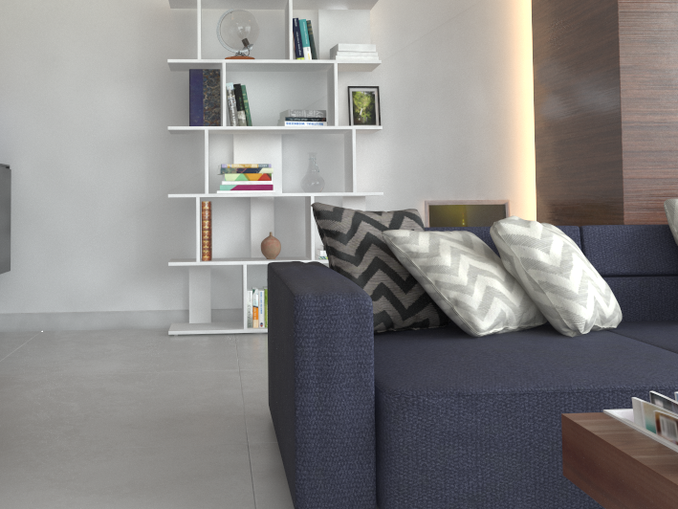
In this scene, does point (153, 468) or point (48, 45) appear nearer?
point (153, 468)

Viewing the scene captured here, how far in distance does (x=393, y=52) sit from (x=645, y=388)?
331 cm

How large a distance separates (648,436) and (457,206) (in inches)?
144

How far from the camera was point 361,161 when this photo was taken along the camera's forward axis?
15.9 feet

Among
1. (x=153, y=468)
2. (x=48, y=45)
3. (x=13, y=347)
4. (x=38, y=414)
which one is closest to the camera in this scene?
(x=153, y=468)

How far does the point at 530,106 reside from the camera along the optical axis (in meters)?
4.97

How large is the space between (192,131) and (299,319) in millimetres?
2891

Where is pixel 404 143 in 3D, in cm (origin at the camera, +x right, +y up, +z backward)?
(38, 64, -488)

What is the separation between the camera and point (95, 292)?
15.3 ft

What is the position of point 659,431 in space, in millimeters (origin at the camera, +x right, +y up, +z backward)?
(470, -258, -1312)

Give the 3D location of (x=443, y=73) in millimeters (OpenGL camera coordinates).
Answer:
(609, 1056, -4885)

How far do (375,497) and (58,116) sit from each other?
343 cm

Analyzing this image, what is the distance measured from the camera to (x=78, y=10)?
4568 millimetres

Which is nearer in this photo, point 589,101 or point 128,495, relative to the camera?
point 128,495

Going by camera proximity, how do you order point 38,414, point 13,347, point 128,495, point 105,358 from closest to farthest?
point 128,495, point 38,414, point 105,358, point 13,347

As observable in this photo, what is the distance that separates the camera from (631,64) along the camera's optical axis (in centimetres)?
382

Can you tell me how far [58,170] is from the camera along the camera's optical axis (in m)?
4.61

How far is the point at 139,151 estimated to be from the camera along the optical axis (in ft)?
15.3

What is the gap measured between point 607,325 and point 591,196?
171 cm

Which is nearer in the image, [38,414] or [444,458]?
[444,458]

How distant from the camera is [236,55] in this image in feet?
14.7

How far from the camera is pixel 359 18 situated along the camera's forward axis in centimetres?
476

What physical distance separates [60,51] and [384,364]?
332 centimetres
